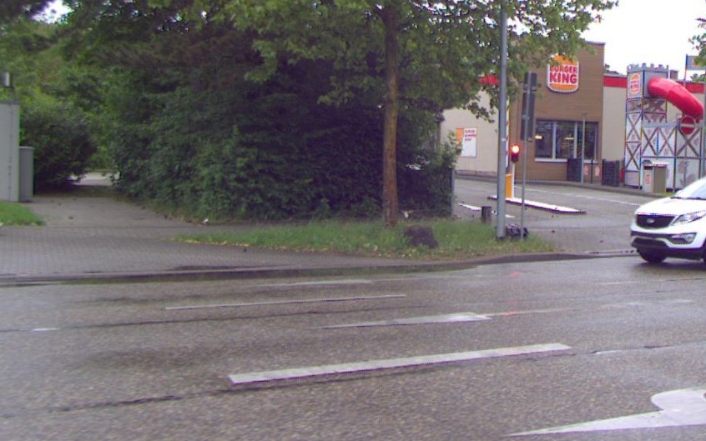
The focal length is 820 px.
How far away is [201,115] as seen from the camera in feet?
76.5

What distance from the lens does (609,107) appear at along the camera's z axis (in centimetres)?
3918

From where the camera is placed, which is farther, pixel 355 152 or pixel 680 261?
pixel 355 152

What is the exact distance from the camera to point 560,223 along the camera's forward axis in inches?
744

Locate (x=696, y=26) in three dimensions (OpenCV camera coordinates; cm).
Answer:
(1027, -557, 2327)

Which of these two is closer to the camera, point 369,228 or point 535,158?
point 369,228

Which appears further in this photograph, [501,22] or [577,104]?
[577,104]

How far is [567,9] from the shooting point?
17802mm

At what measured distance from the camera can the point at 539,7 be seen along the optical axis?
16565 mm

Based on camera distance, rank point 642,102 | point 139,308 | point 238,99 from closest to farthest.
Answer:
1. point 139,308
2. point 238,99
3. point 642,102

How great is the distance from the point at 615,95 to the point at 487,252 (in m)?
27.5

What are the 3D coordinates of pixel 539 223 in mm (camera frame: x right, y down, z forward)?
(4398, 58, 18982)

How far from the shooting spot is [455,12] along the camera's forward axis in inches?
627

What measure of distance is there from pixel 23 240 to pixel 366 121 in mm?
8858

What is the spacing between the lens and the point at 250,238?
1550 centimetres

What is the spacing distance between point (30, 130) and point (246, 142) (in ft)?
43.0

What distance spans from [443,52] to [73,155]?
56.9 feet

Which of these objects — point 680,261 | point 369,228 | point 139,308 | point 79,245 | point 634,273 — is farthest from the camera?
point 369,228

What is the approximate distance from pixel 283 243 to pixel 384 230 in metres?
1.84

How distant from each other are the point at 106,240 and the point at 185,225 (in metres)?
2.37

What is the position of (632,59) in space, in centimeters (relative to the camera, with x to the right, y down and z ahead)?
(1185, -655, 3340)

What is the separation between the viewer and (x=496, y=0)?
1574cm

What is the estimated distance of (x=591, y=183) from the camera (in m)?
31.8
